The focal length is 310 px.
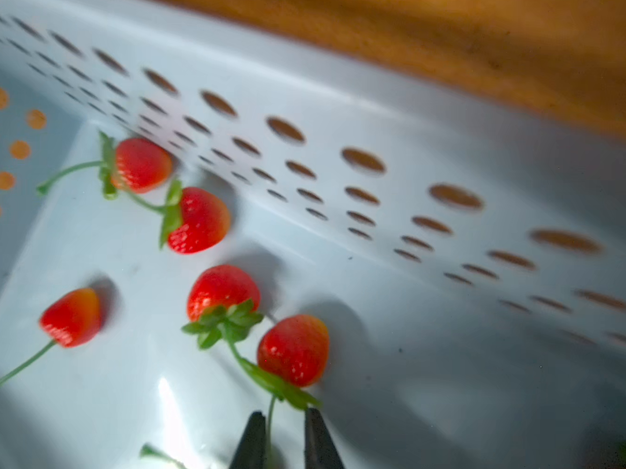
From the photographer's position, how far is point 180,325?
122 millimetres

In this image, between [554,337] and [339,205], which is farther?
[554,337]

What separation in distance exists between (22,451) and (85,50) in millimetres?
163

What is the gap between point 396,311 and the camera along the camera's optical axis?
0.112 metres

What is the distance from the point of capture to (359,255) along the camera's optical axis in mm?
116

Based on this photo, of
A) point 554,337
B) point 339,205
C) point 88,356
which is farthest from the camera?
point 88,356

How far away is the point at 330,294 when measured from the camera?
4.57 inches

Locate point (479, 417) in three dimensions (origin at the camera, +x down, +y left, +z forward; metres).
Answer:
(0.054, -0.051, 0.103)

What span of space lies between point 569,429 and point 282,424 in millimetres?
87

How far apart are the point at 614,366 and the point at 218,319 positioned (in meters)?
0.115

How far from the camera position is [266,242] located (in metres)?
0.122

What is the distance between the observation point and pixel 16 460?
0.400ft

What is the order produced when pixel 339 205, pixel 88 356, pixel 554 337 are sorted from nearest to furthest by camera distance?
pixel 339 205 < pixel 554 337 < pixel 88 356

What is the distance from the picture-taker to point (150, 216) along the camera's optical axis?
133mm

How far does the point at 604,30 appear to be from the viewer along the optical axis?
0.124 metres

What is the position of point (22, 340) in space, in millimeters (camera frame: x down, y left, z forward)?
(48, 140, 132)

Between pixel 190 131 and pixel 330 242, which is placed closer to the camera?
pixel 190 131

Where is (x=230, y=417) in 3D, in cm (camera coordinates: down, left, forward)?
(6.5, 3.1, 11.3)

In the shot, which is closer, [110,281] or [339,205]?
[339,205]

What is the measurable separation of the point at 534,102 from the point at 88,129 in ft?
0.624

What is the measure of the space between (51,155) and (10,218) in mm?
34

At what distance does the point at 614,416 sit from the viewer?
0.327 ft
